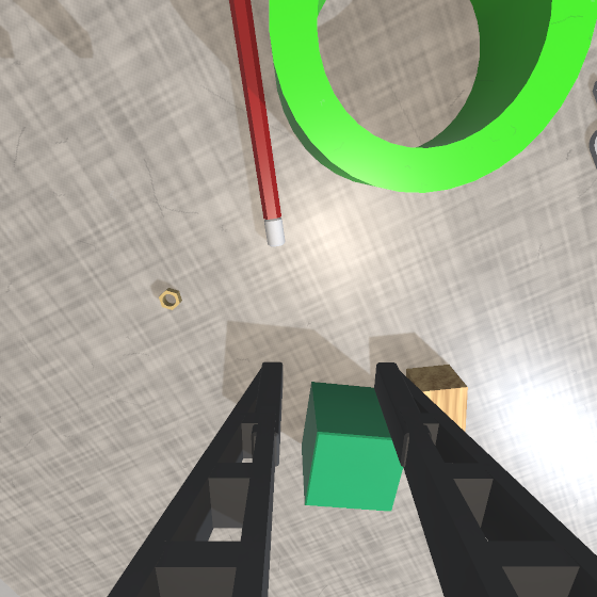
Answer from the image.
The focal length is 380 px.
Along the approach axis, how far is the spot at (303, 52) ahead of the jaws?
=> 5.6 centimeters
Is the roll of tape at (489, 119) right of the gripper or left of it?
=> Right
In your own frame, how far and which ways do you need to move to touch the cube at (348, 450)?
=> 1.6 centimeters right; 7.6 centimeters down; 5.5 centimeters forward
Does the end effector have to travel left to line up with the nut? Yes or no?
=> Yes
